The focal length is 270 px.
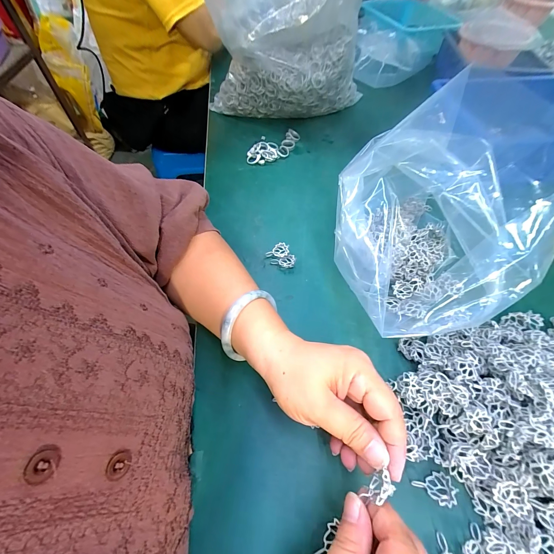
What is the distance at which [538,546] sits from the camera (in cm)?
19.7

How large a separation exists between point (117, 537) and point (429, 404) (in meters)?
0.243

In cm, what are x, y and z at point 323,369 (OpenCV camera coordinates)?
(3.3, 6.5, 18.7)

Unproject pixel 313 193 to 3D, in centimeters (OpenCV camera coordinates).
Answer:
(5.7, -13.1, 42.3)

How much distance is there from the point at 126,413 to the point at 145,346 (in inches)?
1.56

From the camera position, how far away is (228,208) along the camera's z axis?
1.332ft

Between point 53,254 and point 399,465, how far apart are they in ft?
0.788

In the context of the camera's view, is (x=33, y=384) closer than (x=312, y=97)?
Yes

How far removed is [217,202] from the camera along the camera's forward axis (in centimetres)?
41.7

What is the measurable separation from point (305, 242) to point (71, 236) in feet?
0.860

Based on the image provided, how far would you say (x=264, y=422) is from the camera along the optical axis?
0.251 metres

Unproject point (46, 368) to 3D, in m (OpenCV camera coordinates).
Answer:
(-0.115, 0.046, 0.134)

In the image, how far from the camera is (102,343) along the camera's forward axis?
0.512ft

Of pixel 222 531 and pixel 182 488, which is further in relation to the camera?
pixel 222 531

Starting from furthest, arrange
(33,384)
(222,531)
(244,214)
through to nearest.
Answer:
(244,214), (222,531), (33,384)

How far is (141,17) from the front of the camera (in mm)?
571

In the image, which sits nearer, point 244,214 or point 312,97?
point 244,214

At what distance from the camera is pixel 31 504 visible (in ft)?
0.387

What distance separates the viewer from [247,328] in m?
0.223

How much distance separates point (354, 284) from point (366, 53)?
670mm

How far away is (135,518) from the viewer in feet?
0.482

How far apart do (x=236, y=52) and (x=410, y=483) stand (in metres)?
0.586

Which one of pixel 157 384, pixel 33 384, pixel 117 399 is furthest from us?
pixel 157 384
